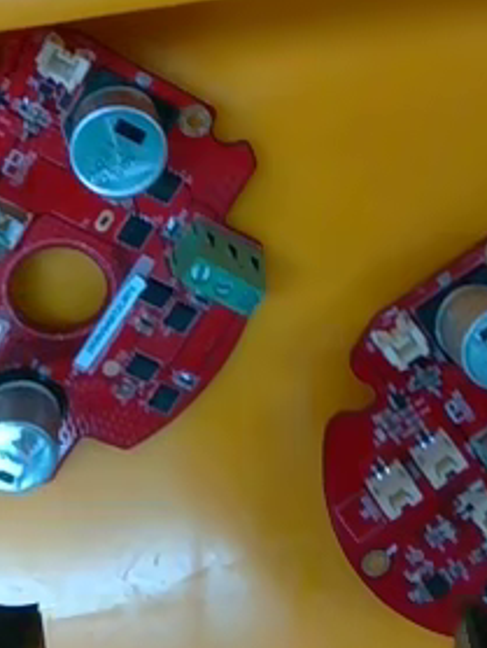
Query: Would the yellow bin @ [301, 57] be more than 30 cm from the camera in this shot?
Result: no
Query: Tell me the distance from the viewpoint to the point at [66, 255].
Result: around 18.0 cm
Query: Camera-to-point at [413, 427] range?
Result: around 18.7 cm
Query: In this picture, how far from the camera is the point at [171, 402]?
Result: around 19.3 cm
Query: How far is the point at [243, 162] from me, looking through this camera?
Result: around 17.1 cm
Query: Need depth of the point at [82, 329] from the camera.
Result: around 18.4 cm
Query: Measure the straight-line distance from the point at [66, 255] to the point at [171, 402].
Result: around 3.8 cm
